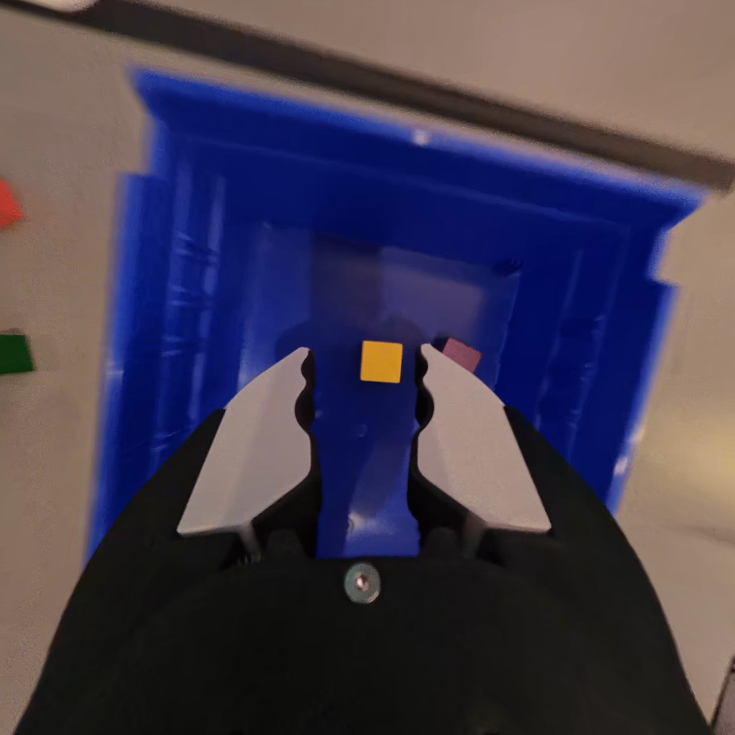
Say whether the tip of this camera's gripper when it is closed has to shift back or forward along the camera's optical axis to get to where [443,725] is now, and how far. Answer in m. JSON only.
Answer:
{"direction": "back", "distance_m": 0.108}

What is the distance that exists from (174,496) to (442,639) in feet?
0.195

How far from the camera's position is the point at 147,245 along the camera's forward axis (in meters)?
0.121

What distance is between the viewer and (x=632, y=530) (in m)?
0.245

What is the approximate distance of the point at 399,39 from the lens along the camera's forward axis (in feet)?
0.659

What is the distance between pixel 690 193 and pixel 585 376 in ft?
0.263

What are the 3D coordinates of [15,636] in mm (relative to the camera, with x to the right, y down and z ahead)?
(-267, 204, 234)

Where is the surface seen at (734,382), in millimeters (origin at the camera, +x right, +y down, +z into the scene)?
(280, 12, 235)

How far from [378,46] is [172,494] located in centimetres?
27.7

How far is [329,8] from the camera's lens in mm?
198

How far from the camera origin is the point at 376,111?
0.206 meters

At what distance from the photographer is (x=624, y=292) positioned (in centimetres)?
14.0

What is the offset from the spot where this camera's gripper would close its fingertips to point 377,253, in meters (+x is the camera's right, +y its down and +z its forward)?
(0.008, -0.072, 0.069)

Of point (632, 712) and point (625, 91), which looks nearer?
point (632, 712)

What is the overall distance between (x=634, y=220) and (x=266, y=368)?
217 mm

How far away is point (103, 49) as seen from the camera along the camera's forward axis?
0.196 m

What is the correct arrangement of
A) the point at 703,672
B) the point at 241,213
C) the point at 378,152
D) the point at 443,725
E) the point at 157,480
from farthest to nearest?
the point at 703,672 > the point at 241,213 > the point at 378,152 > the point at 157,480 > the point at 443,725

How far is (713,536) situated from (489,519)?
0.330 m

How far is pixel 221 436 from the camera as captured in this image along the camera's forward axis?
0.274ft

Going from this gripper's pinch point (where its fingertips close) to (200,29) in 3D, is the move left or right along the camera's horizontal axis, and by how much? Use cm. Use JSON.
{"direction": "left", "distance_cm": 10.5}

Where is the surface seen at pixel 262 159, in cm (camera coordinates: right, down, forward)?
(-4.8, -9.5, 14.0)

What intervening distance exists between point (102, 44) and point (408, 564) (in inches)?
12.92

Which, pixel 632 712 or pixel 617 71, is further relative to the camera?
pixel 617 71

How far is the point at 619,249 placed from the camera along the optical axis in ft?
0.474

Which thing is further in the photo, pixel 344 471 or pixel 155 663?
pixel 344 471

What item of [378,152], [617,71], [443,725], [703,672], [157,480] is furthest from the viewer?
[703,672]

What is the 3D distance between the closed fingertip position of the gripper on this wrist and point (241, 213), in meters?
0.118
